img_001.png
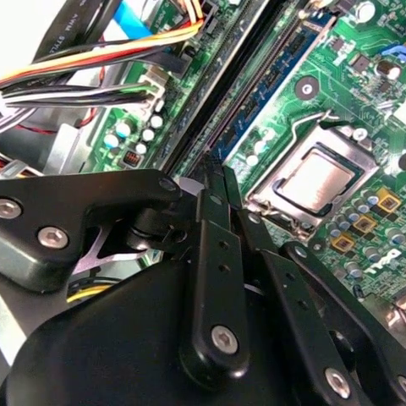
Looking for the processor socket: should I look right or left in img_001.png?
Right

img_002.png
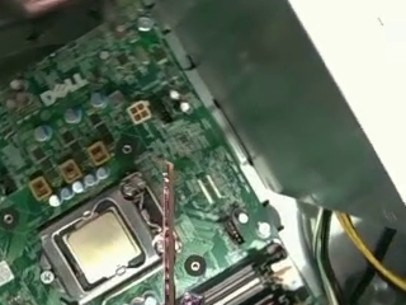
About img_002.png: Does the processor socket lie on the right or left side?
Left

